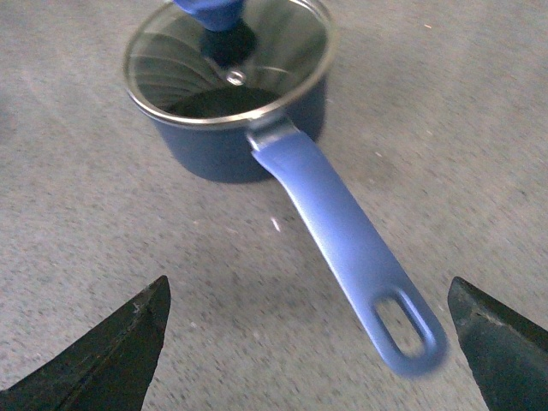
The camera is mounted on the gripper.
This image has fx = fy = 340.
Measure how far the spot at x=302, y=97 and the spot at x=223, y=245 are from each other. Roughly is fine. Reply in plain English. Taking depth into account, the spot at x=302, y=97 and the spot at x=223, y=245 are 132 mm apart.
From the camera's point of view, is the spot at x=409, y=112 or the spot at x=218, y=296 farther away? Reply in plain English. Comparing how far the spot at x=218, y=296 and the spot at x=409, y=112 are from the camera, the farther is the spot at x=409, y=112.
Depth to the spot at x=439, y=273, please. Roughly is fine. Reply in plain English. The picture puts the spot at x=439, y=273 at a depth of 252 mm.
Can you tell me whether the spot at x=175, y=169 or the spot at x=172, y=306 is closer to the camera? Reply in plain English. In the comparison between the spot at x=175, y=169 and the spot at x=172, y=306, the closer to the camera is the spot at x=172, y=306.
The spot at x=223, y=245 closer than 140 mm to the lens? no
Please estimate how far the spot at x=439, y=273 lies from the spot at x=218, y=296. Roughly is fine. Reply in plain English. distance from the spot at x=439, y=273 to the spot at x=218, y=296 is roughly 167 mm
distance from camera to the spot at x=302, y=97? Roughly is fine. Reply in plain English. The picture puts the spot at x=302, y=97 at a depth of 235 mm.
So how far is the spot at x=175, y=169 from the spot at x=172, y=306? Roughly is fine. Reply in plain English. The distance from the spot at x=175, y=169 to the spot at x=172, y=306 is 131 mm.
